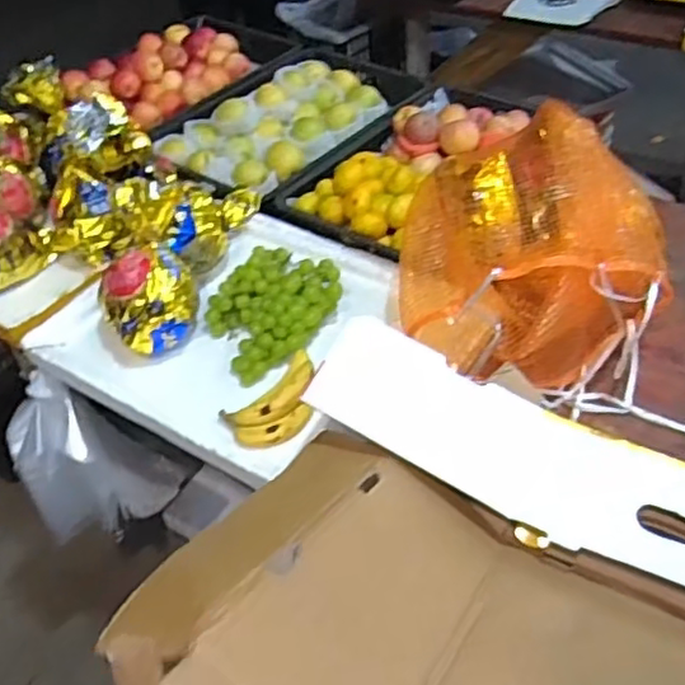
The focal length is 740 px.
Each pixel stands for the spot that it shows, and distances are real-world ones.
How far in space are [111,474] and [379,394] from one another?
26.56 inches

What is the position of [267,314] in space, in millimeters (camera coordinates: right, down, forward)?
(-108, -40, 1069)

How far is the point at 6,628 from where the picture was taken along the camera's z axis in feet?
5.160

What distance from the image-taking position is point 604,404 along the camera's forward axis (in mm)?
1005

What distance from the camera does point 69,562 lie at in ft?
5.439

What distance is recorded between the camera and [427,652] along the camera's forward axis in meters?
0.647

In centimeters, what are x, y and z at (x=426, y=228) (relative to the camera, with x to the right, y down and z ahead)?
(11.7, -15.9, 102.4)

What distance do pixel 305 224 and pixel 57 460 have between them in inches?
22.39

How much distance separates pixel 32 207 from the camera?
4.321 feet

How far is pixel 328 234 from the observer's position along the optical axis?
1.274 metres

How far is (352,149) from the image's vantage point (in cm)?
152.0

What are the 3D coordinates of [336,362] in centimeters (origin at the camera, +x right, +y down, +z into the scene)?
(-0.7, 2.4, 88.1)

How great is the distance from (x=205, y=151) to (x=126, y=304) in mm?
522

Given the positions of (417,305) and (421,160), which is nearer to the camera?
(417,305)

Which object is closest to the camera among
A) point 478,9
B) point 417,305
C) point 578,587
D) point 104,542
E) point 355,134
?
point 578,587

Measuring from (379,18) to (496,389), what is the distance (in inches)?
82.38

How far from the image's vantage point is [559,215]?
3.302 feet

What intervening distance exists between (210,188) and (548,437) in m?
0.845

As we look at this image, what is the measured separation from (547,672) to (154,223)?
2.562 ft

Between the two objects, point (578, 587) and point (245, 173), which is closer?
point (578, 587)

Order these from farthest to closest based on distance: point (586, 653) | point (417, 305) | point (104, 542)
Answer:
point (104, 542) > point (417, 305) > point (586, 653)

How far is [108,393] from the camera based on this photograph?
1055 millimetres

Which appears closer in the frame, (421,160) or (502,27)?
(421,160)
